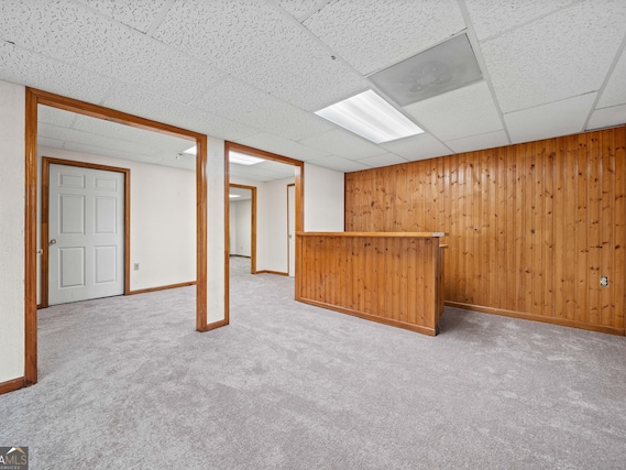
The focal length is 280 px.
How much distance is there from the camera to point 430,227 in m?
4.27

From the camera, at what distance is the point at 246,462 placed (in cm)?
131

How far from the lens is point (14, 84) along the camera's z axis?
1949mm

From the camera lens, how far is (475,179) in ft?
12.6

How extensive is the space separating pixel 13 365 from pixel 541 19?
385cm

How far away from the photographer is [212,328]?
9.98 ft

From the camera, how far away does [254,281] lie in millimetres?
5808

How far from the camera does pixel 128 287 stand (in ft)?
14.7

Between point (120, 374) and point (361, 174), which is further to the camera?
point (361, 174)

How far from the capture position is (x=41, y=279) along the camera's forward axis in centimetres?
368

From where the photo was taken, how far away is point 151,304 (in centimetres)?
396

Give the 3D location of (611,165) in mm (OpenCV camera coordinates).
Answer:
(3174, -740, 3003)

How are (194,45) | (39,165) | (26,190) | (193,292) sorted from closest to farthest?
(194,45), (26,190), (39,165), (193,292)

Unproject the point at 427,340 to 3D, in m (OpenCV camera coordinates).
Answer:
(1.13, 1.04, 2.76)

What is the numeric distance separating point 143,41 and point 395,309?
10.4 feet

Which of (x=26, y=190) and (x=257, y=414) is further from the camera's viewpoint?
(x=26, y=190)

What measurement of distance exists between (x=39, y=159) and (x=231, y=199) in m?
7.29

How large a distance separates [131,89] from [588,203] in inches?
181

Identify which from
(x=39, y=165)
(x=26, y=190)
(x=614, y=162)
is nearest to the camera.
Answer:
(x=26, y=190)

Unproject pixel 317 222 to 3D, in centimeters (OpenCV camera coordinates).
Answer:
(7, -21, 477)

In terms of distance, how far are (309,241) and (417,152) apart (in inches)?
77.9

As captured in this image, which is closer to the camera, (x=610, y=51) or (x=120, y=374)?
(x=610, y=51)

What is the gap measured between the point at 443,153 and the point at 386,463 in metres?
3.78
